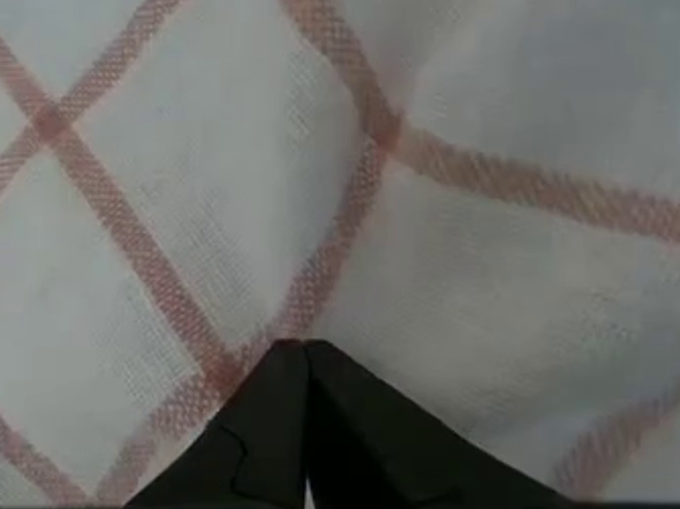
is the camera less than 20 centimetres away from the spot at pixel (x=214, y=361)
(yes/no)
Yes.
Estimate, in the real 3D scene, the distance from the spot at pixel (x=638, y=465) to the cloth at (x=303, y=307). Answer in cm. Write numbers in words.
Five centimetres.
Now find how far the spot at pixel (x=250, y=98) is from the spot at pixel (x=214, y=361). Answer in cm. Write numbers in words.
Five centimetres.
